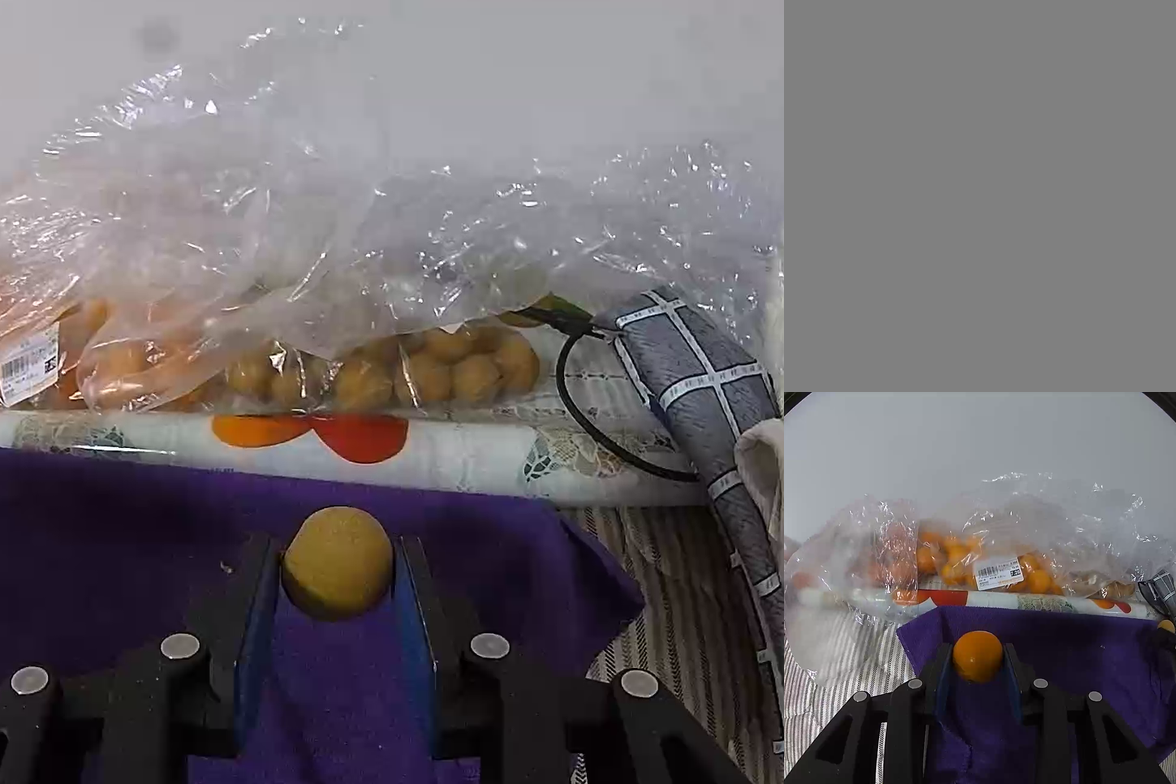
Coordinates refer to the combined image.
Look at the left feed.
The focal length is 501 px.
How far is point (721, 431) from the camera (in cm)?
15.1
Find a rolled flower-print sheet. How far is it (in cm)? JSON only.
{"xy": [407, 449], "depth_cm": 19.1}
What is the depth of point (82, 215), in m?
0.23
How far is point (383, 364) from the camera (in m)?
0.23
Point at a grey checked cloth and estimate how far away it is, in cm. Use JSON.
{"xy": [723, 424], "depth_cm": 15.2}
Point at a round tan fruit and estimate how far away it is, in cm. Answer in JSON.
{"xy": [339, 560], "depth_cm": 10.7}
